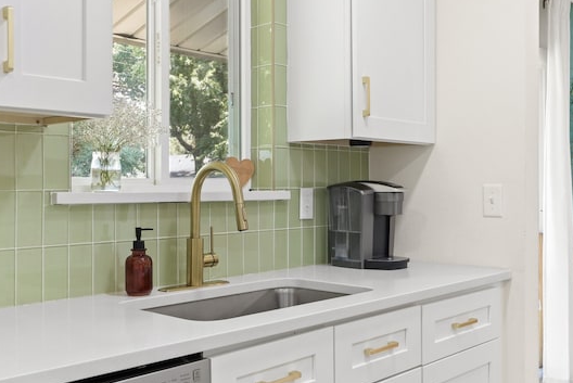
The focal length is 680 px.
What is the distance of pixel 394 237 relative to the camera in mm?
2798

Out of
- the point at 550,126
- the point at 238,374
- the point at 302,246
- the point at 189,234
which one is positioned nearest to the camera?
the point at 238,374

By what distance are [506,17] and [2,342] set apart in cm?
204

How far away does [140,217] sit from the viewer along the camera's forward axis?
198cm

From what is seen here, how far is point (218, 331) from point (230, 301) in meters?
0.67

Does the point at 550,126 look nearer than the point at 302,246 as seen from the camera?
No

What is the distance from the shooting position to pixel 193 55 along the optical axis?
2394 millimetres

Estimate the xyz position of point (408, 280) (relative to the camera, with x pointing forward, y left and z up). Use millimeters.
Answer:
(2172, -387, -283)

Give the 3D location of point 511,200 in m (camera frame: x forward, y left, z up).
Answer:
(2.50, -0.82, -0.03)

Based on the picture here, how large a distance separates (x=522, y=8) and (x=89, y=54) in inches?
64.9

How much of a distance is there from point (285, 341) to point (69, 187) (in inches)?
28.7

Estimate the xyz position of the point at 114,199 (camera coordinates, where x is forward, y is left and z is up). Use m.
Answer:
(1.87, 0.48, -0.02)

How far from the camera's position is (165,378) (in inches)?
50.2

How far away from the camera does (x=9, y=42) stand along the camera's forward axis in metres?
1.36

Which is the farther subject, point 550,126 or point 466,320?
point 550,126

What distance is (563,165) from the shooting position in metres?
4.13

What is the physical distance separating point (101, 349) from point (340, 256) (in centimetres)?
141

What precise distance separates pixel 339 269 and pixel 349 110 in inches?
22.7

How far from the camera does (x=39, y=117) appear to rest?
1.65 m

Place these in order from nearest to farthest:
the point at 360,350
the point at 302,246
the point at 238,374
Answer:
the point at 238,374 < the point at 360,350 < the point at 302,246

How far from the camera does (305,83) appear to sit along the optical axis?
2440mm

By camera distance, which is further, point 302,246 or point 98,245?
point 302,246

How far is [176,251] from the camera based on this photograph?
2073mm
